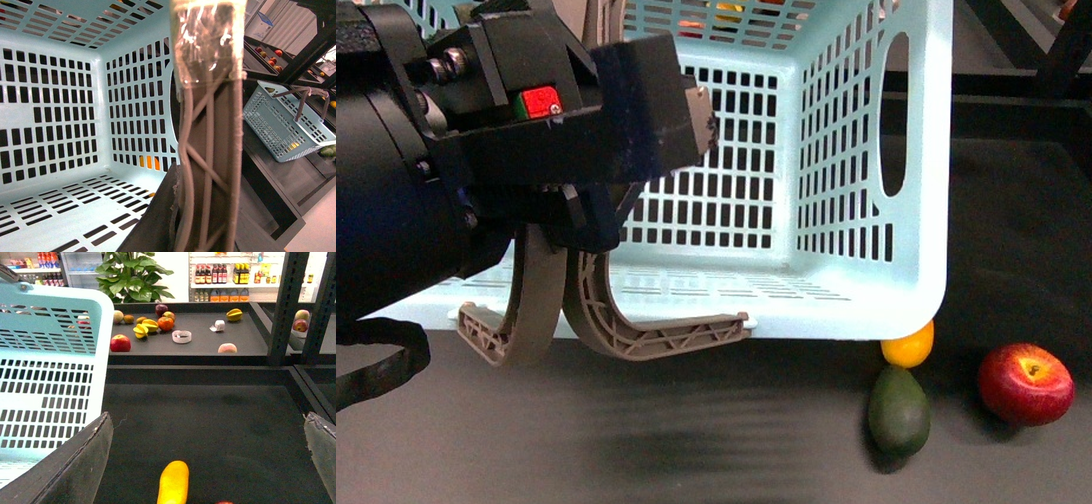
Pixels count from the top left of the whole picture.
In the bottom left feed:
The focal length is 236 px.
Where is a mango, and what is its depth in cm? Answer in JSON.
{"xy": [173, 483], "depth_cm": 48.0}
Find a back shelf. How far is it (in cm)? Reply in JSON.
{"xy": [196, 348], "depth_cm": 109.5}
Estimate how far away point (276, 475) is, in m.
0.539
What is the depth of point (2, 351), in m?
0.467
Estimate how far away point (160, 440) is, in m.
0.637
